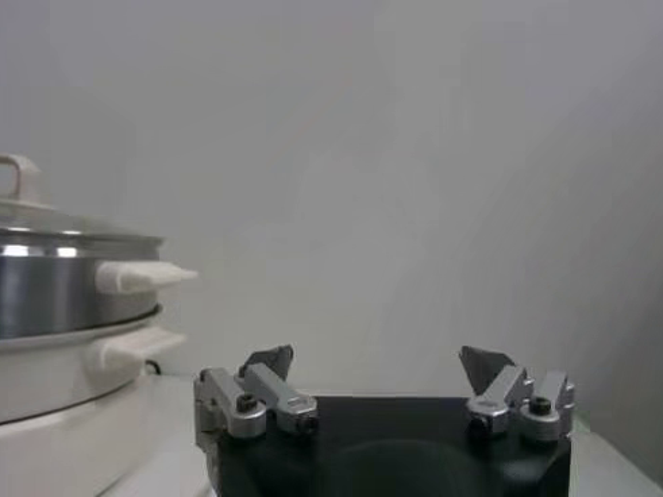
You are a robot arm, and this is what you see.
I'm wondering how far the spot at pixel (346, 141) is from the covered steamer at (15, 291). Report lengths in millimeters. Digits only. 501
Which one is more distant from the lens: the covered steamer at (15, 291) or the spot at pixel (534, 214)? spot at pixel (534, 214)
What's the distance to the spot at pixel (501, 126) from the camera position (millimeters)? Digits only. 680
